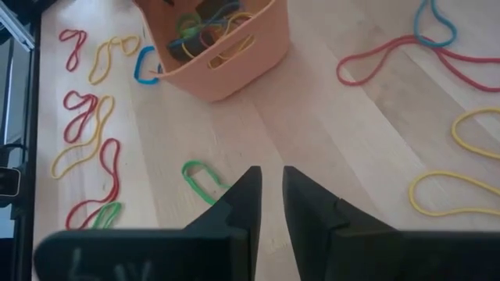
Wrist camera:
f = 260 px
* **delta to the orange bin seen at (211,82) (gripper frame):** Left: 2 inches, then up: 1 inch, then forward: 6 inches.
